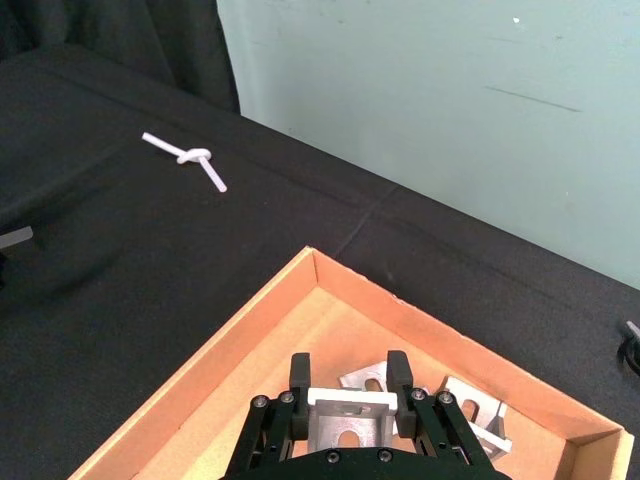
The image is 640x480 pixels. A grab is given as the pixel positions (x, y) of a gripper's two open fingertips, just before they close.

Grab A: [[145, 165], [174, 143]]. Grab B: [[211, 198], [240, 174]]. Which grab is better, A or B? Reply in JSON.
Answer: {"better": "A", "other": "slips"}

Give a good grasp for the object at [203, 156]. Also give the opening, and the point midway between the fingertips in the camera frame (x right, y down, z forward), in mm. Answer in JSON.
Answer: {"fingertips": [[186, 179], [198, 144]], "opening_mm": 54, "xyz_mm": [-125, -79, 388]}

